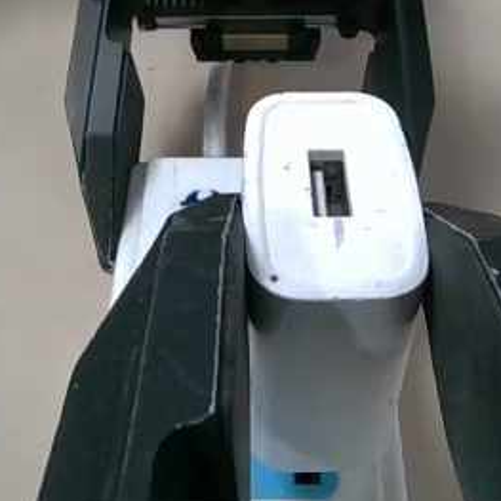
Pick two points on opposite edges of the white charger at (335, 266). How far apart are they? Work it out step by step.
Real size ≈ 5.6 cm
Endpoints: (329, 94), (344, 467)
Size in the image = √((344 − 329)² + (467 − 94)²) = 373 px
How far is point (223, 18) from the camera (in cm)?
20.1
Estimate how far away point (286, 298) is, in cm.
8.6
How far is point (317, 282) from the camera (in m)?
0.09
